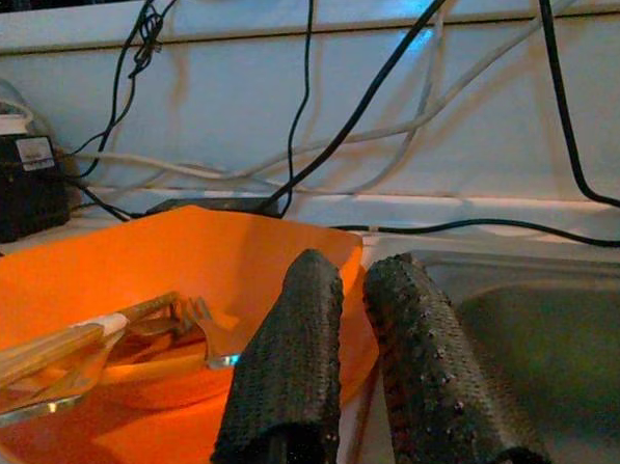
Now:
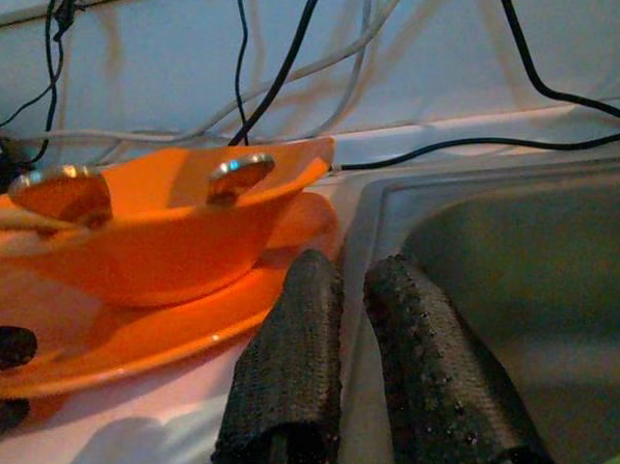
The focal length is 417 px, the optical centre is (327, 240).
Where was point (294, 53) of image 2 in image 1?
[352, 124]
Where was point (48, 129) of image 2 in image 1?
[101, 149]
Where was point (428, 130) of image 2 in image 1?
[466, 204]
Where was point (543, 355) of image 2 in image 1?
[558, 448]
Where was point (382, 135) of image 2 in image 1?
[422, 203]
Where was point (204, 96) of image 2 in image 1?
[256, 141]
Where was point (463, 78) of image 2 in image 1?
[508, 162]
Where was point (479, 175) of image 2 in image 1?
[515, 261]
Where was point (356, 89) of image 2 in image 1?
[403, 157]
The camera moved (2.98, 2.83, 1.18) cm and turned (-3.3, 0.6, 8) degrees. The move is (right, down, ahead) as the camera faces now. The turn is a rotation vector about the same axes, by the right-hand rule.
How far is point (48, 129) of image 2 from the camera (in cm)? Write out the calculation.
Same point in image 1: (101, 149)
Lens distortion: small
With the camera's turn undone = (101, 149) rotated by (3.3, -0.6, -8) degrees = (80, 156)
Parallax in x = 80 - 48 = 32 px
Pixels from centre = 80 - 327 = -247 px
Depth = (focal length * move right - pixels from centre * move ahead) / parallax = (417 * 2.98 - (-247) * 1.18) / 32 = (1242.66 - (-291.46)) / 32 = 1534.12 / 32 = 47.9 cm
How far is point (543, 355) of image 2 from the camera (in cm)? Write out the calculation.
Same point in image 1: (558, 448)
Lens distortion: small
With the camera's turn undone = (558, 448) rotated by (3.3, -0.6, -8) degrees = (571, 385)
Parallax in y = 385 - 355 = 30 px
Pixels from centre = 385 - 240 = 145 px
Depth = (focal length * move down - pixels from centre * move ahead) / parallax = (417 * 2.83 - 145 * 1.18) / 30 = (1180.11 - 171.1) / 30 = 1009.01 / 30 = 33.6 cm
